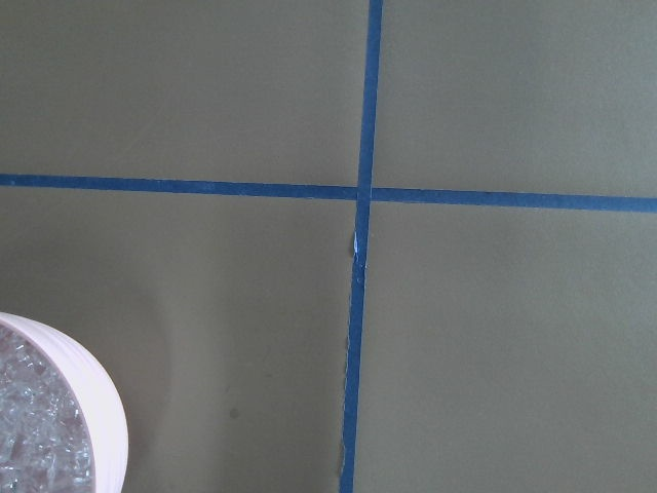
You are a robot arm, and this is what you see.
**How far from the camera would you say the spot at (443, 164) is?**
Roughly 13.7 in from the viewpoint.

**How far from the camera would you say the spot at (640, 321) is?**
Roughly 12.8 in from the viewpoint.

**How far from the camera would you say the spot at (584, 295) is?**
Roughly 13.0 in from the viewpoint.

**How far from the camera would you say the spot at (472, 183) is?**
Roughly 13.5 in from the viewpoint.

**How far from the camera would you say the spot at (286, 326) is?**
Roughly 14.0 in from the viewpoint.

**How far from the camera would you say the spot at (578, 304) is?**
Roughly 13.0 in from the viewpoint.

